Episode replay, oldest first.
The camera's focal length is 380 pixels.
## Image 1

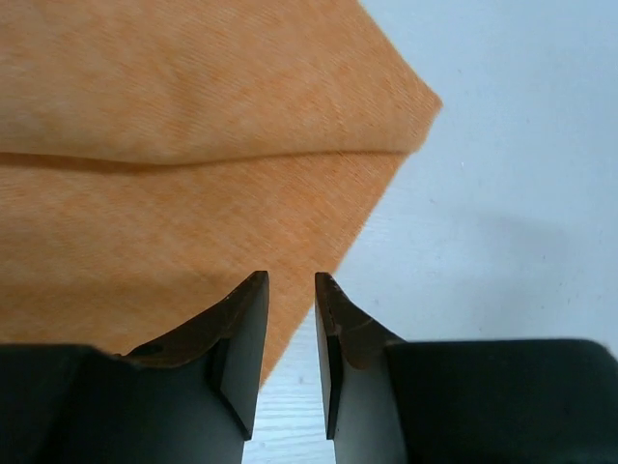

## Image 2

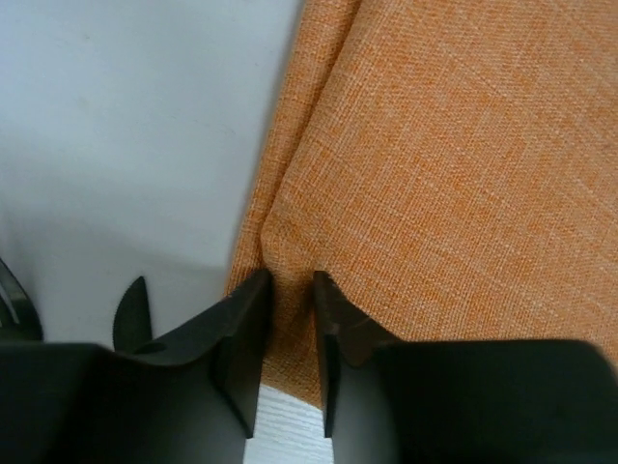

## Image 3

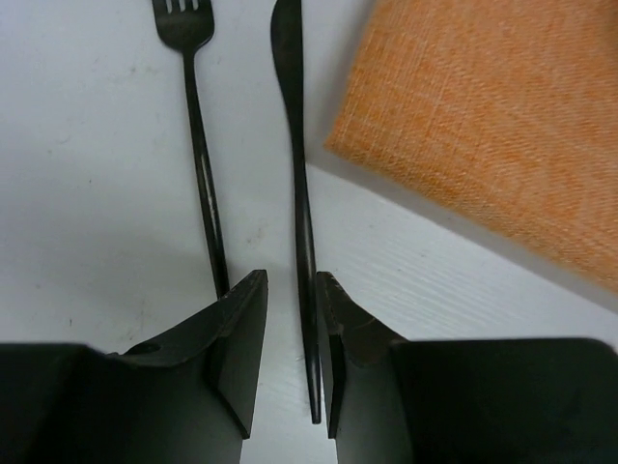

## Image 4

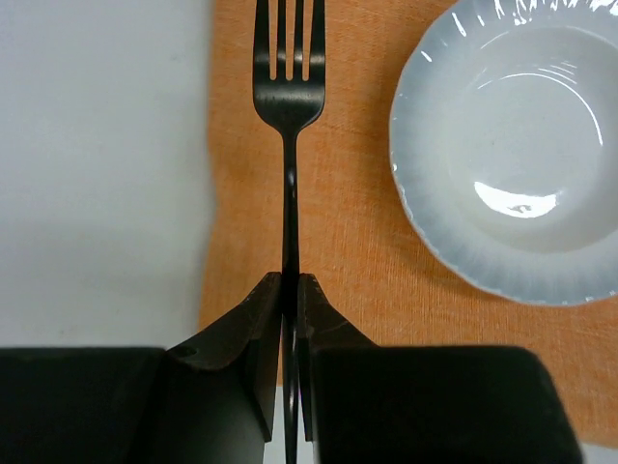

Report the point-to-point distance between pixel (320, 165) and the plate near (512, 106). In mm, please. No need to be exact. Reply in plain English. The distance separating pixel (320, 165) and the plate near (512, 106) is roughly 116 mm.
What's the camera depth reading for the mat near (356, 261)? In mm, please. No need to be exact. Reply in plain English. The mat near (356, 261) sits 227 mm from the camera.
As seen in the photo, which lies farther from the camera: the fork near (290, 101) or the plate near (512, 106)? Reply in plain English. Comparing the plate near (512, 106) and the fork near (290, 101), the more distant object is the plate.
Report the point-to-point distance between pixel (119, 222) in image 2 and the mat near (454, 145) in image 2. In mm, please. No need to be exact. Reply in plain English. The vector from pixel (119, 222) in image 2 to the mat near (454, 145) in image 2 has a length of 140 mm.
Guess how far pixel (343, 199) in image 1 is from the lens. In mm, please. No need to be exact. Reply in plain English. The estimated depth of pixel (343, 199) in image 1 from the camera is 226 mm.
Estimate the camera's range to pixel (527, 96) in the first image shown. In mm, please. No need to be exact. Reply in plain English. The camera sees pixel (527, 96) in the first image shown at a depth of 298 mm.
